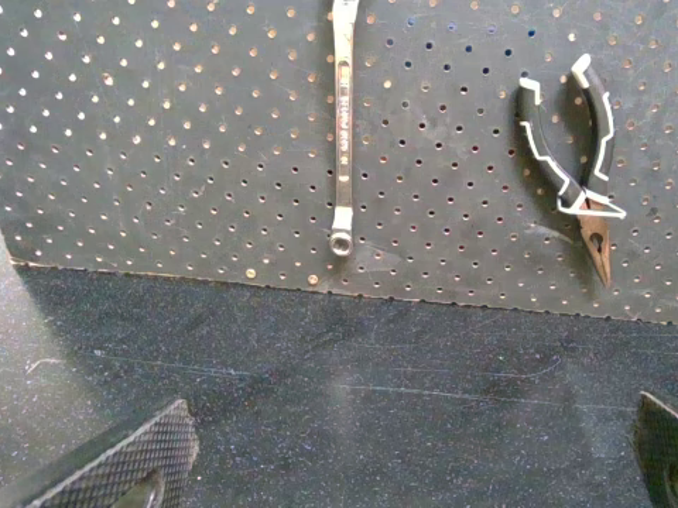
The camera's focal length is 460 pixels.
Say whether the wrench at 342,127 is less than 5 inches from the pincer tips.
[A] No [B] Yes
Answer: [A]
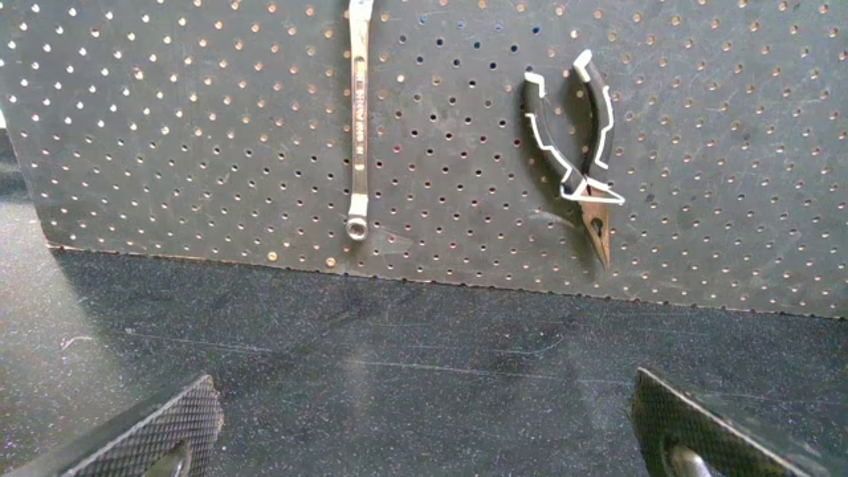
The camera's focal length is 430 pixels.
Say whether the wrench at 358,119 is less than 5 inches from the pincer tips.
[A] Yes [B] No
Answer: [B]
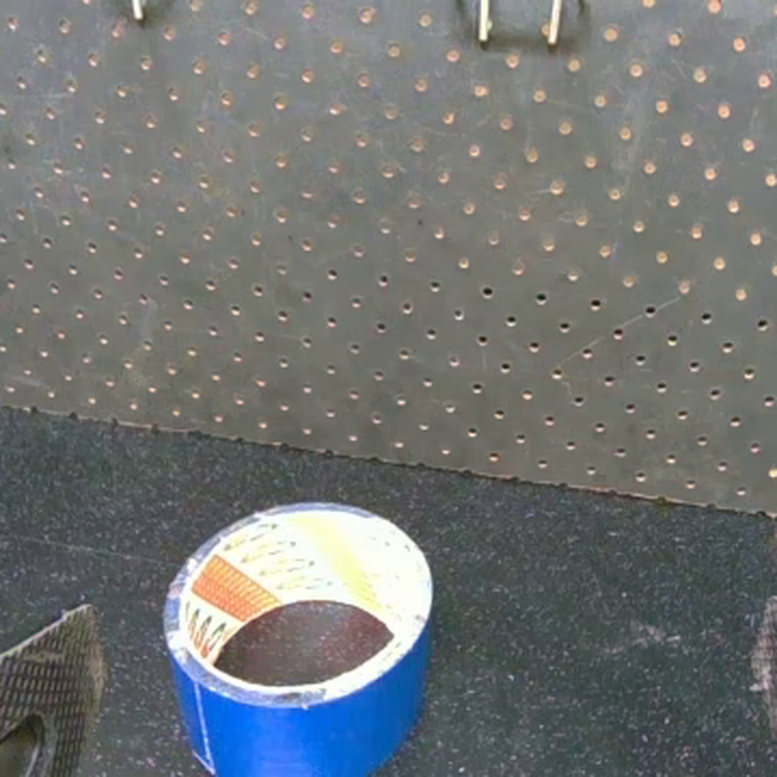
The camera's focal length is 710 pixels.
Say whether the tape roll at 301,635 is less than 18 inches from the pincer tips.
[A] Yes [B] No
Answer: [A]
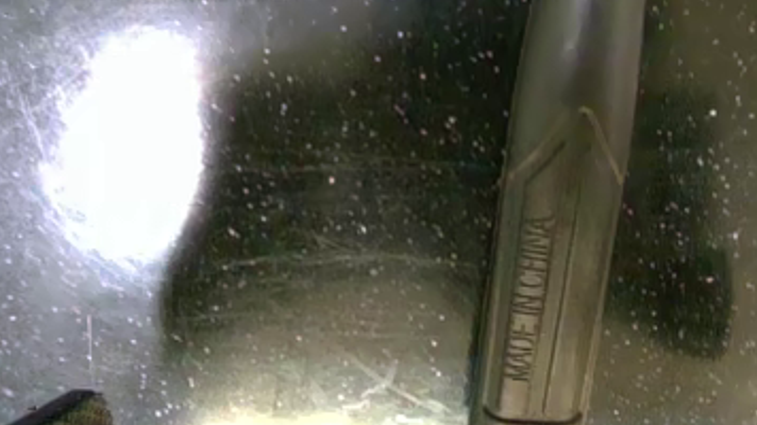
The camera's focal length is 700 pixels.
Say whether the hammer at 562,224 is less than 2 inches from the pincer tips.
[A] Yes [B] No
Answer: [A]
